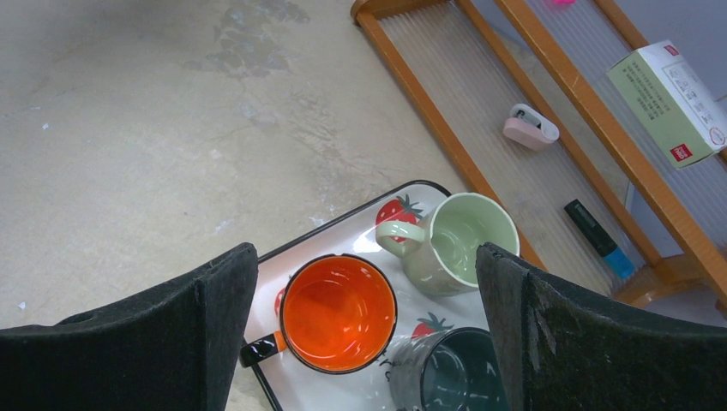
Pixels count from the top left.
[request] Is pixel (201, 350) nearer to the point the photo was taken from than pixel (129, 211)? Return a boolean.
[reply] true
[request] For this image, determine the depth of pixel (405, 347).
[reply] 34.7 cm
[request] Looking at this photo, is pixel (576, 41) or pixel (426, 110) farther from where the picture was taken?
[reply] pixel (426, 110)
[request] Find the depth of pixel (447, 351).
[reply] 36.3 cm
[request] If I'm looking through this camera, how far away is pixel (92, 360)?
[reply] 6.1 cm
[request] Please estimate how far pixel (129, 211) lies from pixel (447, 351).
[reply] 32.9 cm
